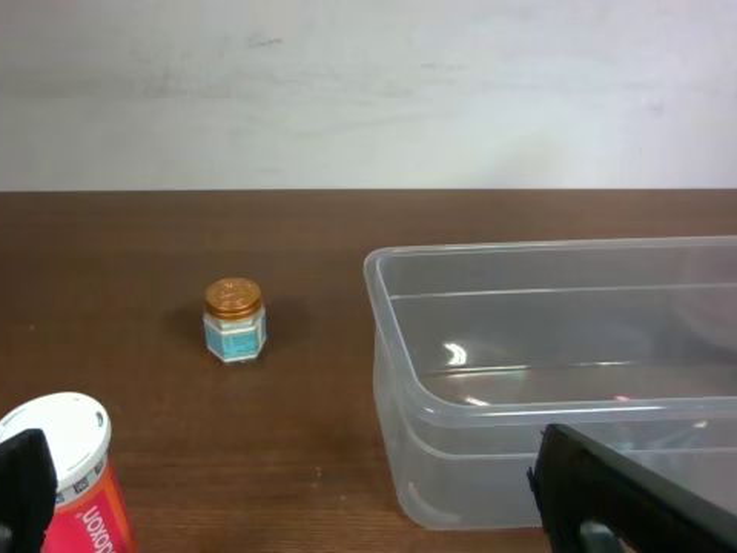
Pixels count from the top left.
Is the white cap on the left or right of the gripper as seen in the photo?
Answer: The white cap? left.
Is the gold-lidded Tiger Balm jar on the left or right of the gripper as seen in the photo?
Answer: The gold-lidded Tiger Balm jar? left.
How much more must the gripper move forward for its fingers to be level with the gold-lidded Tiger Balm jar, in millimetres?
Answer: Approx. 221 mm.
What is the depth gap between the gripper fingertips and the white cap, along the approach direction only, in millimetres?
Answer: Still 55 mm.
